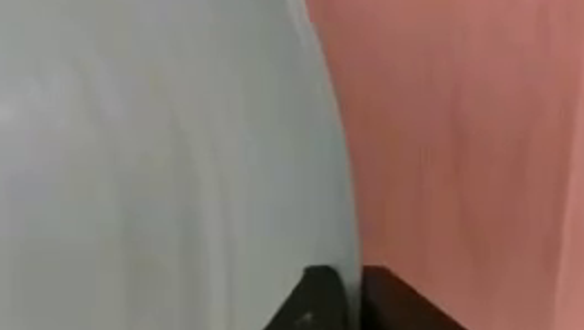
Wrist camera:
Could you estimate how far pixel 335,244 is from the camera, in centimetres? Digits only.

13.8

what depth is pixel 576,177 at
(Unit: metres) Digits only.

0.141

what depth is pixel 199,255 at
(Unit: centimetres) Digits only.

14.1

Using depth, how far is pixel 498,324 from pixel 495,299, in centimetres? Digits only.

0.5

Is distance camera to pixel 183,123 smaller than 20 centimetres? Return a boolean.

True

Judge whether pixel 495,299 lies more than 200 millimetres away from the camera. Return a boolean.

False

